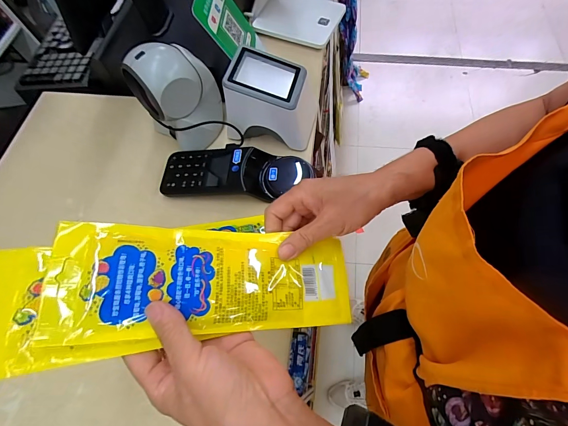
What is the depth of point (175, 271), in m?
0.262
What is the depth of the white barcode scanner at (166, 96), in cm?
45.3
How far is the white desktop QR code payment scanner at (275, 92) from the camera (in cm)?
46.7
